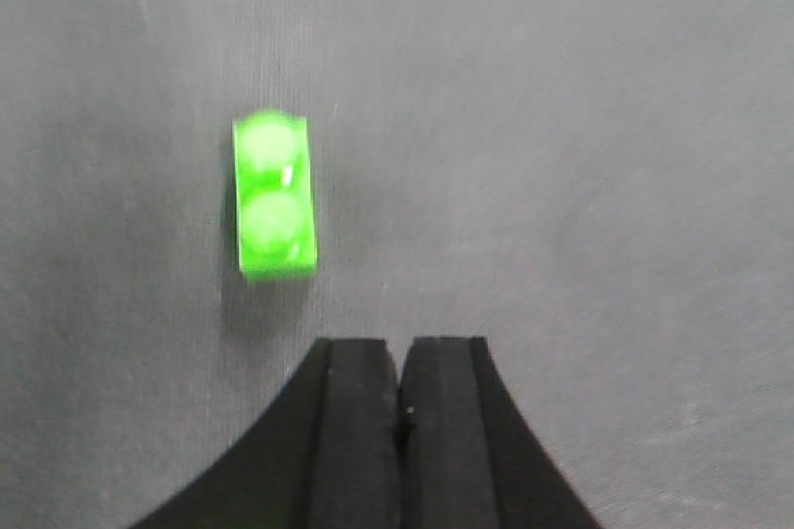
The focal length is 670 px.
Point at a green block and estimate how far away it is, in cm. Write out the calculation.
Position in the image: (276, 245)
Endpoints: (236, 197), (311, 191)
Size in the image = √((311 − 236)² + (197 − 191)²) = 75 px
Real size ≈ 3.2 cm
Distance = focal length × real size / size in the image = 670 × 3.2 / 75 = 28.6 cm
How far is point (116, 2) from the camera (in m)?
0.335
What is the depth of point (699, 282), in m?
0.332
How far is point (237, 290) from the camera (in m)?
0.306
